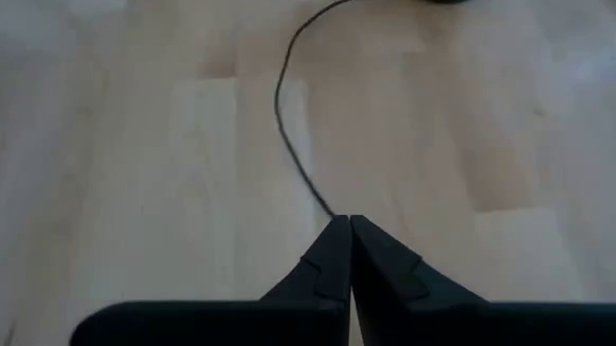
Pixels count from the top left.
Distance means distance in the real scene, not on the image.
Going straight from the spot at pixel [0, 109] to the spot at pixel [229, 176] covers 0.161 meters.
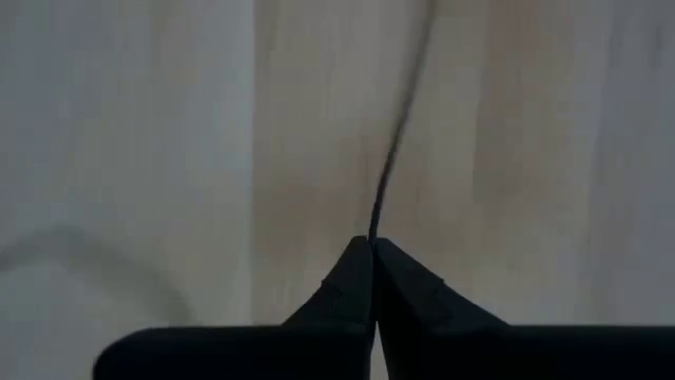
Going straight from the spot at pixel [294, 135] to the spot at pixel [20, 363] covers 0.165 meters.
